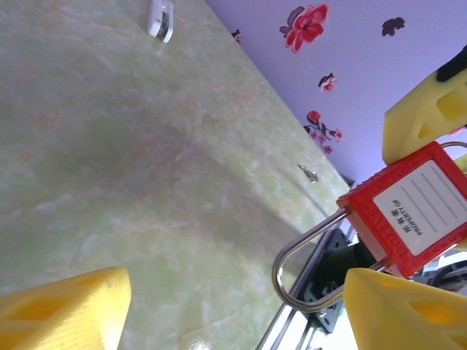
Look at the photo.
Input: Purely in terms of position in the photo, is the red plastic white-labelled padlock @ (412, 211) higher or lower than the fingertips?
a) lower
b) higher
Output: b
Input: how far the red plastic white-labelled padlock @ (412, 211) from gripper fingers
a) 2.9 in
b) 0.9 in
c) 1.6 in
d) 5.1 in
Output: a
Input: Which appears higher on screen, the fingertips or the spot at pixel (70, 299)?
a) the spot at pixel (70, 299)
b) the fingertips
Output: b
